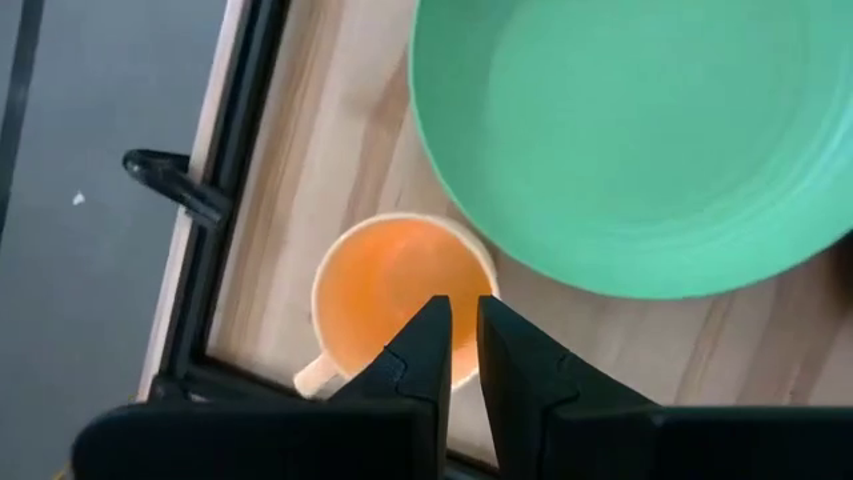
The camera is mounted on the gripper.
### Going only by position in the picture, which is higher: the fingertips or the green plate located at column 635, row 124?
the green plate located at column 635, row 124

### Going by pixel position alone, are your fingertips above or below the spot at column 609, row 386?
above

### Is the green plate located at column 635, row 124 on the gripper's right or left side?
right

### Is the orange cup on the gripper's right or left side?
left

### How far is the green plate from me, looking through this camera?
24.7 cm

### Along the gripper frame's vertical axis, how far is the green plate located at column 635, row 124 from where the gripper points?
3.5 cm up

